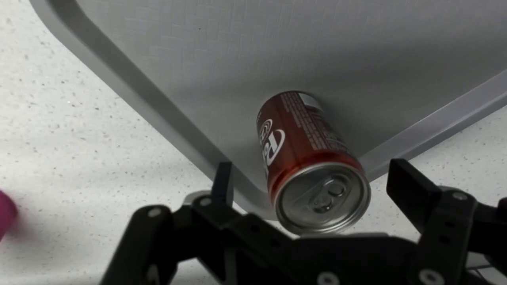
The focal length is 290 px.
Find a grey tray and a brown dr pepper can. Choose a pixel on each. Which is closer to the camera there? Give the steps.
Grey tray: pixel (398, 60), depth ≈ 23.0 cm
Brown dr pepper can: pixel (319, 191), depth ≈ 16.6 cm
Compare the depths: 16.6 < 23.0
Answer: brown dr pepper can
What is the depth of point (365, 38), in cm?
22.0
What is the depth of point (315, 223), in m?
0.177
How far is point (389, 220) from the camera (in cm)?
32.6
